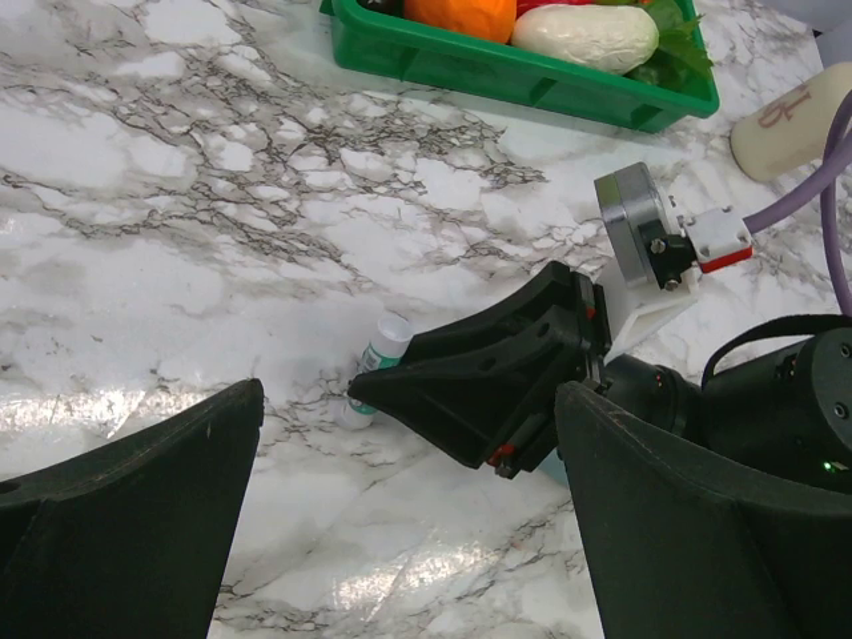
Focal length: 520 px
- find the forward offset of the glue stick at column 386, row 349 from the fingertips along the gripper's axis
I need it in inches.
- 3.2 inches along the approach axis.
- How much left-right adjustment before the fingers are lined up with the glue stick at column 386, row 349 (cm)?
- My estimate is 1.5 centimeters left.
